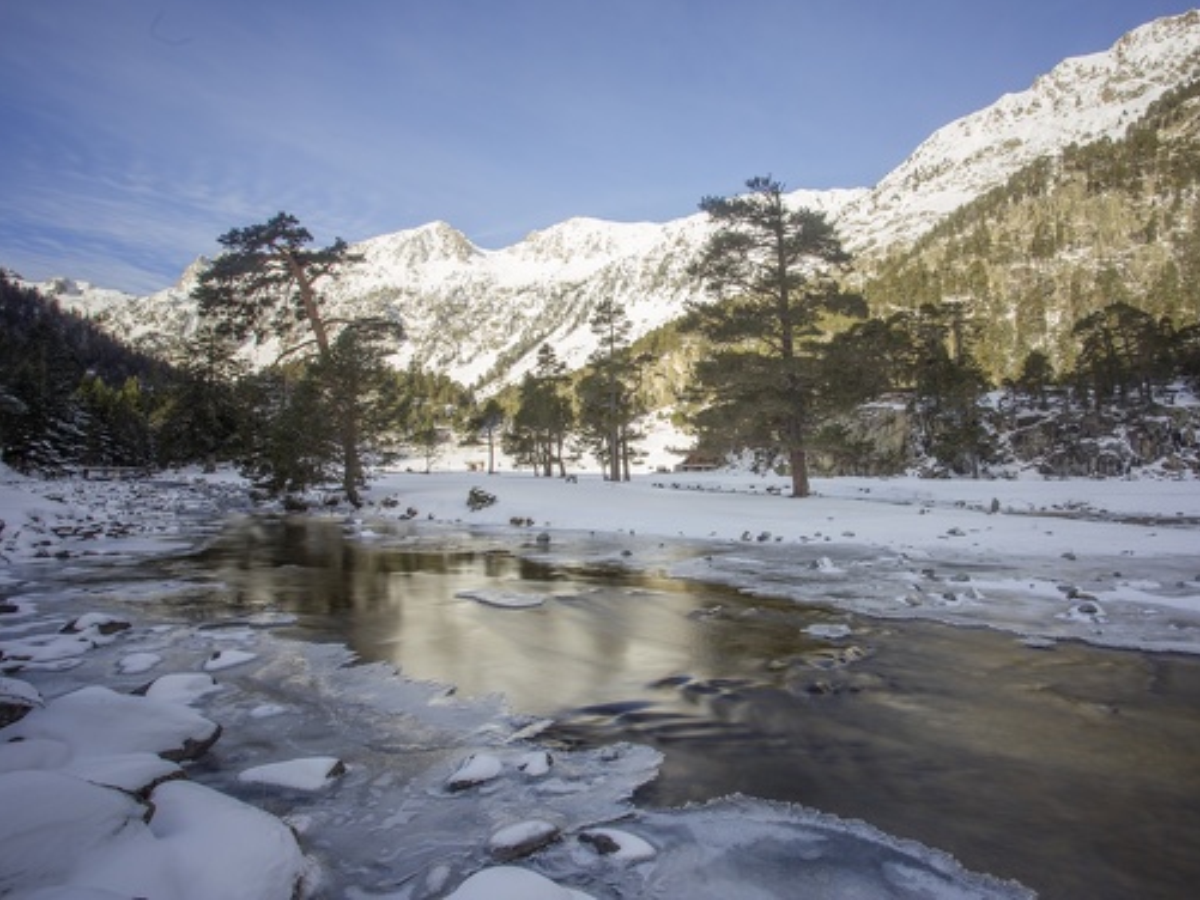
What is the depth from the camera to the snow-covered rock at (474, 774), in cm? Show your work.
Edges: (445, 781), (502, 761)
Actual span across the line of sight ~ 37.5 cm
Span in pixels = sqrt((502 - 445)**2 + (781 - 761)**2) = 60 px
Focal length ~ 640 px
Depth = focal length * actual span / span in pixels = 640 * 37.5 / 60 = 400.0 cm
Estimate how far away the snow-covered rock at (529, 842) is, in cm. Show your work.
Edges: (488, 851), (560, 827)
Actual span across the line of sight ~ 37.9 cm
Span in pixels = sqrt((560 - 488)**2 + (851 - 827)**2) = 76 px
Depth = focal length * actual span / span in pixels = 640 * 37.9 / 76 = 319.2 cm
